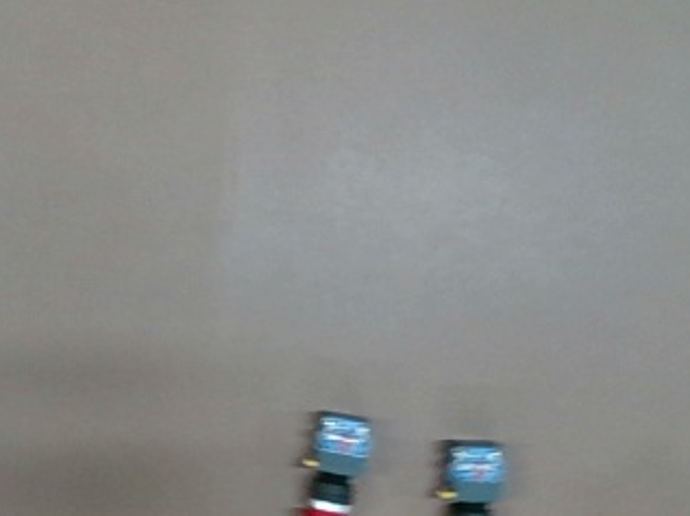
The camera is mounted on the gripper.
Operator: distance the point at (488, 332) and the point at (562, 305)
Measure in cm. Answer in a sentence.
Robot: The segment joining the point at (488, 332) and the point at (562, 305) has a length of 5.5 cm.
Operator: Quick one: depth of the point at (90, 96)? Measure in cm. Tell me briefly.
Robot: The camera depth at the point at (90, 96) is 57.8 cm.
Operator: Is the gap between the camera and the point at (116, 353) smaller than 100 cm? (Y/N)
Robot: Y
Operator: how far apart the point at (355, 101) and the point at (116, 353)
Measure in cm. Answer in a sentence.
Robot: The distance separating the point at (355, 101) and the point at (116, 353) is roughly 24.3 cm.
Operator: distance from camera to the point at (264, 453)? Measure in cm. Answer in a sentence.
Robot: In camera coordinates, the point at (264, 453) has a depth of 58.9 cm.
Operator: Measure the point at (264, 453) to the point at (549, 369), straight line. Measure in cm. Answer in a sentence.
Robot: Taking depth into account, the point at (264, 453) and the point at (549, 369) are 20.9 cm apart.
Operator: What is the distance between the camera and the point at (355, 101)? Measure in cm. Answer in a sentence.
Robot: From the lens, the point at (355, 101) is about 59.6 cm away.
